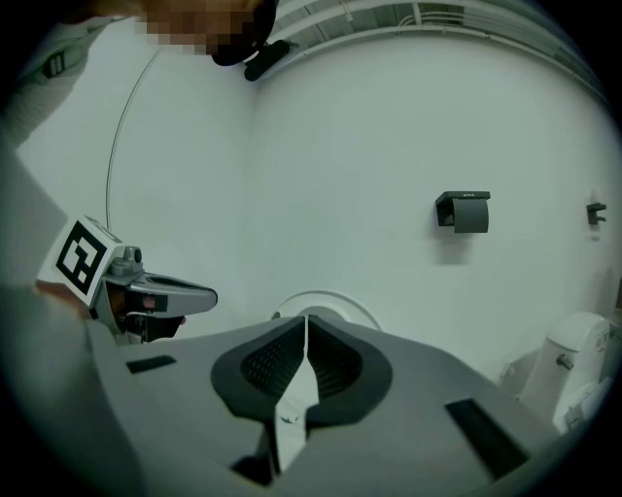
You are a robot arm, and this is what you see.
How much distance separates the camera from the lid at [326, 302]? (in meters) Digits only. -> 0.341
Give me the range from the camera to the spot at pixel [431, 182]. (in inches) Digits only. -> 17.6
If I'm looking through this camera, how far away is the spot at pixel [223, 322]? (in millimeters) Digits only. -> 745
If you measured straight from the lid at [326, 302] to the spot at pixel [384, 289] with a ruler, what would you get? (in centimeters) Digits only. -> 31.6
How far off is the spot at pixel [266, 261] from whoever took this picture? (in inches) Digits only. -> 31.9
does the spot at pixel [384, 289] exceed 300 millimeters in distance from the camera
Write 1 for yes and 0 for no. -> 1
